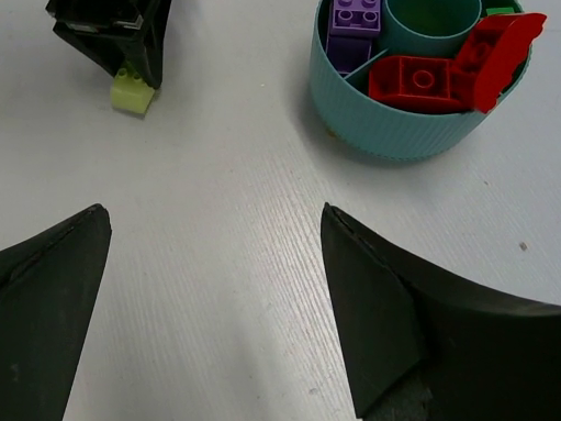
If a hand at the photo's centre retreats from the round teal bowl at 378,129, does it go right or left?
Left.

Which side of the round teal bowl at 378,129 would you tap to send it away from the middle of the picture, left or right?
Left.

